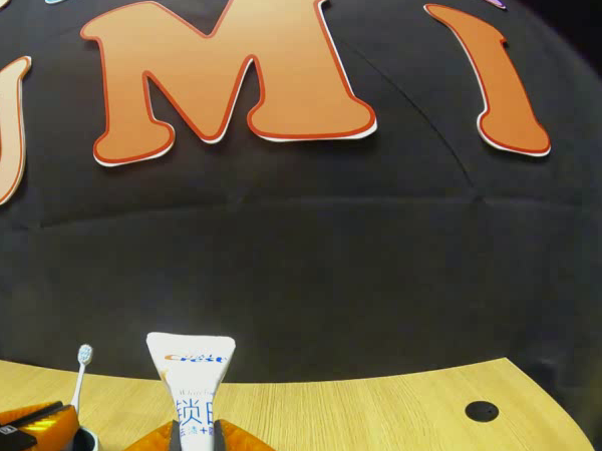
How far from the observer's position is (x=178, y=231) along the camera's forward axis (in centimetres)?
39.2

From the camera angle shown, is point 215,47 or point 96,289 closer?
point 215,47

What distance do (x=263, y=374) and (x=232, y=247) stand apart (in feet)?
0.731

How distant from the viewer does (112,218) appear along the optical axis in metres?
0.387

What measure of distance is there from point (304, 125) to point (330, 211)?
11.9cm

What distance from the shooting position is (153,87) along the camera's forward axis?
0.358 metres

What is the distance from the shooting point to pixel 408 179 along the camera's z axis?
0.382 m

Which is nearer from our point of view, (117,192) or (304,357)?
(117,192)

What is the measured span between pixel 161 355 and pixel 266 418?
0.283m

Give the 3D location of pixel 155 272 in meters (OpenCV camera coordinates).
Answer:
(-0.197, 0.070, 0.400)

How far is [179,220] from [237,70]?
236 mm

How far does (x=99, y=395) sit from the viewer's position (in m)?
0.361

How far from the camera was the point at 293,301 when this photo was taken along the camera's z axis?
0.408 m

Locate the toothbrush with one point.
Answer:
(80,380)

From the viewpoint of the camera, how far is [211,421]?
10.9 cm

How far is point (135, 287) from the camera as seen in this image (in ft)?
1.321

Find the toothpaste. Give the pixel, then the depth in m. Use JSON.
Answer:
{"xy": [192, 386], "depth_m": 0.126}

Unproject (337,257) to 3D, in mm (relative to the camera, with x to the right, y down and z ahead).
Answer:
(46, 42, 399)
